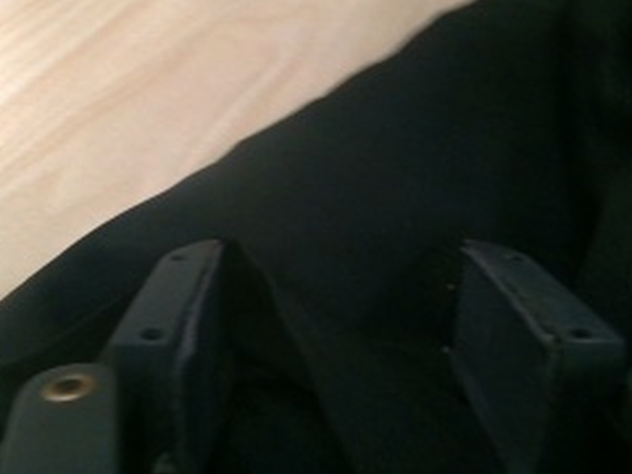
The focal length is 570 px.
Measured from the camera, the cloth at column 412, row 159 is 17 cm away.
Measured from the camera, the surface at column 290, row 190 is 15 cm away.
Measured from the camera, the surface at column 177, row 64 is 21 cm away.
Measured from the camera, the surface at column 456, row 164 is 17 cm away.
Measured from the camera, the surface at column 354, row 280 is 13 cm away.
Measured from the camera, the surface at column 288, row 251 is 13 cm away.
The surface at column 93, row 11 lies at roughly 22 cm from the camera.
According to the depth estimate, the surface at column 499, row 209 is 16 cm from the camera.
